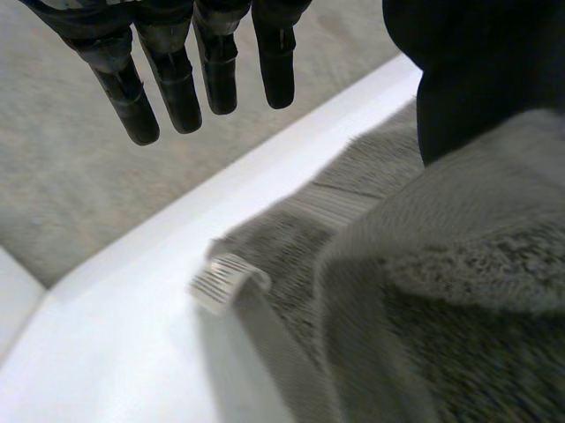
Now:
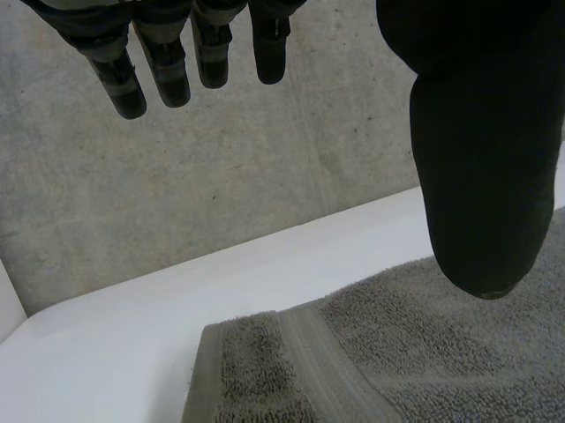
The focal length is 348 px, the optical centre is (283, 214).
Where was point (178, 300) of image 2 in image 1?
[213, 215]
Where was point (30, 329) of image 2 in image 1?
[55, 299]
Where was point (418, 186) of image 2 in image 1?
hidden
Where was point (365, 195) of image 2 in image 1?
[379, 55]
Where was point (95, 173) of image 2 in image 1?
[59, 104]
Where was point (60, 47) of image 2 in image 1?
out of view
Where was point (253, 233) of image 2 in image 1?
[266, 133]
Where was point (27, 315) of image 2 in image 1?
[48, 289]
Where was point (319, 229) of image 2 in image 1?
[341, 103]
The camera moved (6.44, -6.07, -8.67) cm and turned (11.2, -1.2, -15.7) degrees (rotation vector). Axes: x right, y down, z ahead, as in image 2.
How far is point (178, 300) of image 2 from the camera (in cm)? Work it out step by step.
In image 1: (213, 215)
Lens distortion: small
With the camera's turn undone = (213, 215) rotated by (-11.2, 1.2, 15.7) degrees = (213, 265)
Shift in x = 213 − 178 = 35 px
Pixels from centre = 213 − 283 = -70 px
Depth = (focal length × move right − pixels from centre × move ahead) / shift = (348 × 6.44 − (-70) × (-8.67)) / 35 = (2241.12 − 606.9) / 35 = 1634.22 / 35 = 46.7 cm
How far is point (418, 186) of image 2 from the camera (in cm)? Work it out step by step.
In image 1: hidden, so can't triangulate
Depth ≈ 75.8 cm
